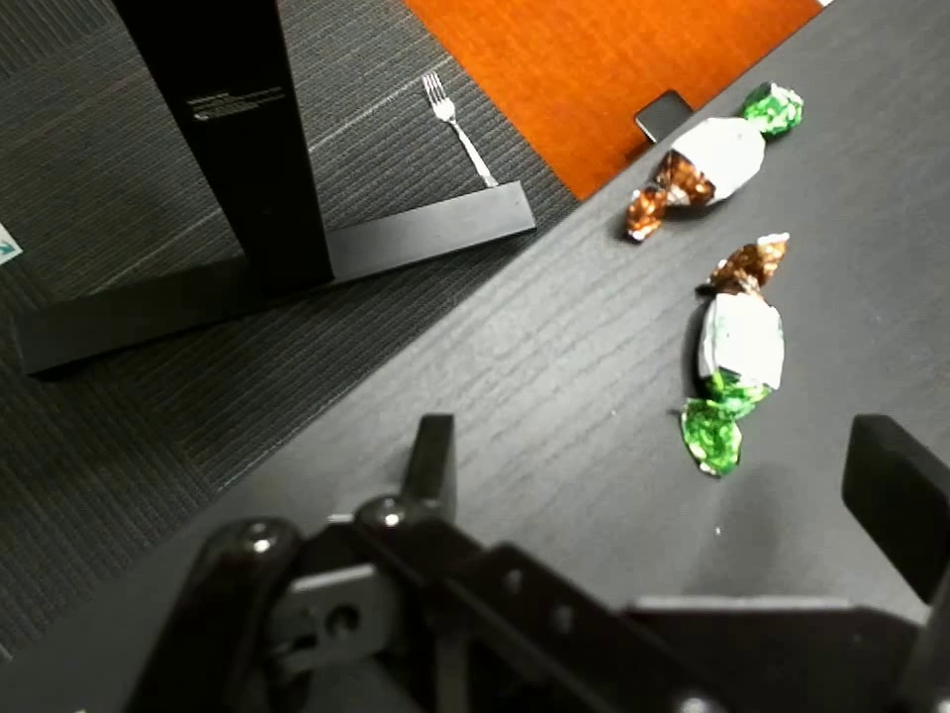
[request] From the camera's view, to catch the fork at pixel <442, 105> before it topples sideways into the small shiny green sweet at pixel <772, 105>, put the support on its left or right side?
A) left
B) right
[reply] B
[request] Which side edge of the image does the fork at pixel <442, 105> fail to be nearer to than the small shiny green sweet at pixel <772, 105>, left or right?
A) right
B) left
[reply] A
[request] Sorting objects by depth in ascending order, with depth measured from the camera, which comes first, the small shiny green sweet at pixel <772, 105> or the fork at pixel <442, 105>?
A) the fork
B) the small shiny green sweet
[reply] B
